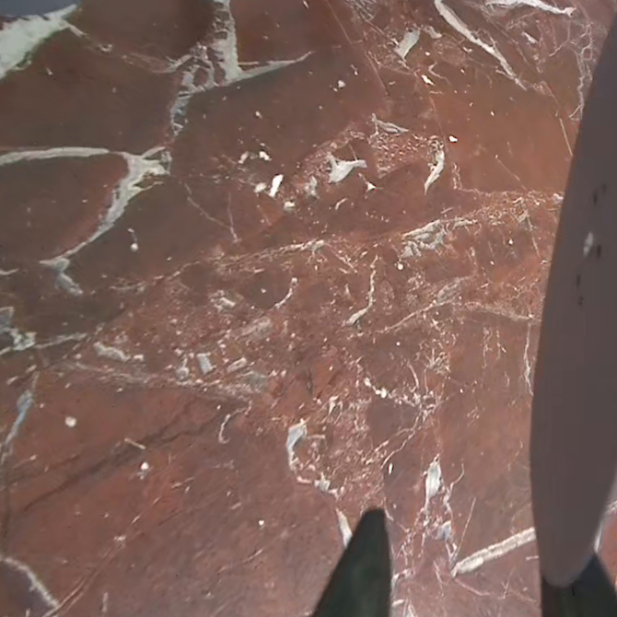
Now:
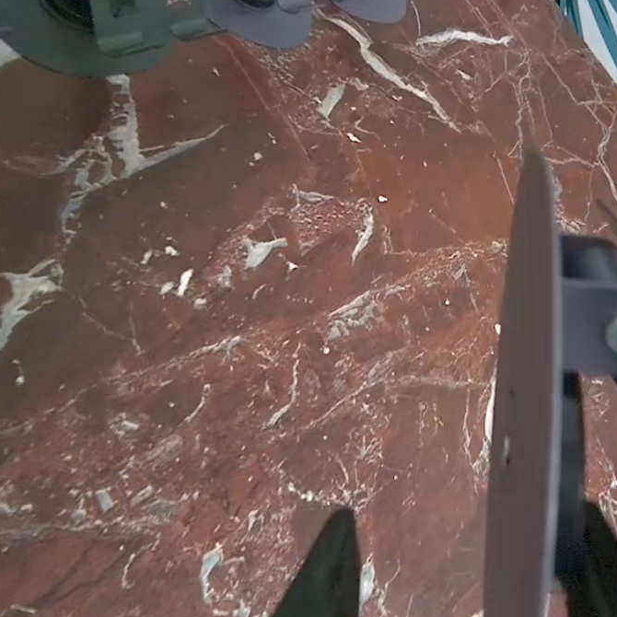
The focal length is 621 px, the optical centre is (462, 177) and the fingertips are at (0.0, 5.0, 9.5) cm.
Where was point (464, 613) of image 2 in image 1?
[522, 525]
